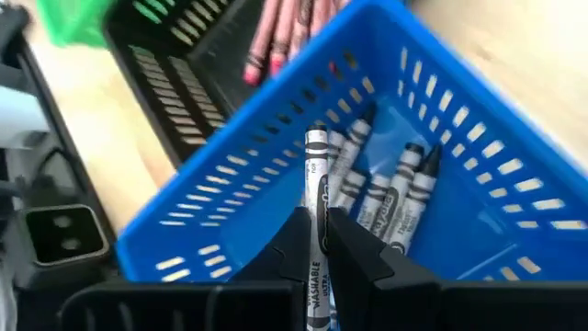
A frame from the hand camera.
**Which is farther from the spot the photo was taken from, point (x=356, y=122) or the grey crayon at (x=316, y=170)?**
Point (x=356, y=122)

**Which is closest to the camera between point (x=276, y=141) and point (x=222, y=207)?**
Point (x=276, y=141)

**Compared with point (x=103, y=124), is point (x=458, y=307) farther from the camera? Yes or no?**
No

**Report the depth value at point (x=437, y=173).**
12.6 cm

